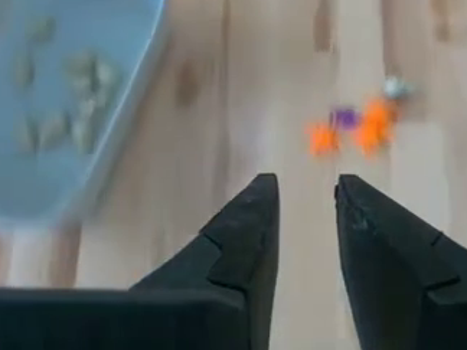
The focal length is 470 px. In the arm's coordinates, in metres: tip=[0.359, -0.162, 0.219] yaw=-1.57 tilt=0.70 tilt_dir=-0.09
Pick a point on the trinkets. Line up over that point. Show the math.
Trinkets: pixel (374, 126)
Spot straight below the gripper: (259, 257)
Offset right in the image ≈ 0.087 m
Offset up in the image ≈ 0.097 m
Image right, in the arm's axes = (cos(yaw), sin(yaw)) = (cos(-1.57), sin(-1.57)) = (0.001, -1.000)
Image up, in the arm's axes = (-sin(yaw), cos(yaw)) = (1.000, 0.001)
Move = offset right · image right + offset up · image up = 0.087 · (0.001, -1.000) + 0.097 · (1.000, 0.001) = (0.097, -0.087) m
New position = tip + move = (0.359, -0.162) + (0.097, -0.087) = (0.456, -0.249) m
Distance to move = √(0.097² + (-0.087)²) = 0.130 m
Lined up before moving (within 0.02 m)? 0.130 ≥ 0.02, so no
